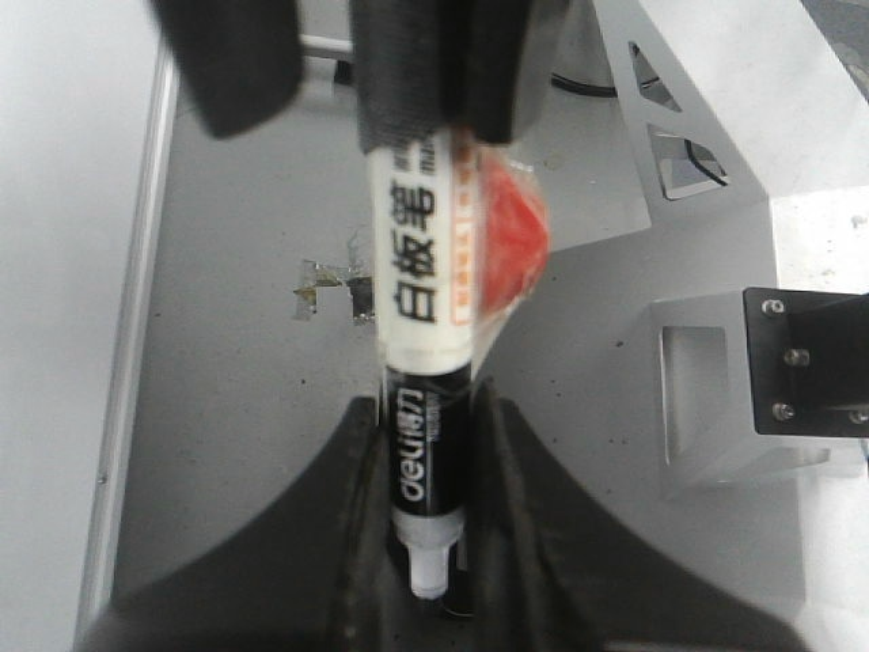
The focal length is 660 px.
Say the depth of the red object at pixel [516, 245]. 4.3 inches
